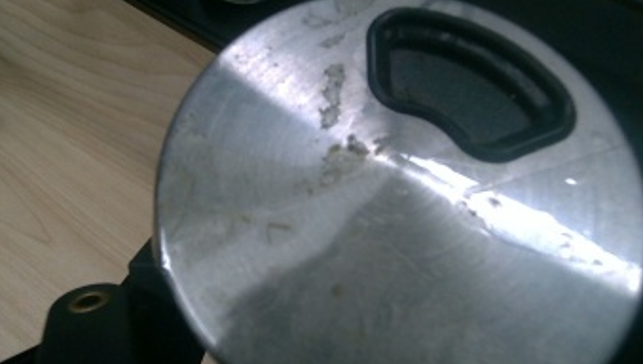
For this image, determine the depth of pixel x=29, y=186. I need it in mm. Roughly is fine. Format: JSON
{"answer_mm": 236}
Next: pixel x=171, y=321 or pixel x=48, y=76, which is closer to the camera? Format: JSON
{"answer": "pixel x=171, y=321"}
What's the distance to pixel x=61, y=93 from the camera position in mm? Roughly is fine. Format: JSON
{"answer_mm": 262}
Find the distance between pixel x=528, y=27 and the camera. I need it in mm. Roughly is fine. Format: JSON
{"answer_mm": 290}
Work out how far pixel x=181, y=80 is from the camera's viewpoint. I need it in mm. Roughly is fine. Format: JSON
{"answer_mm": 271}
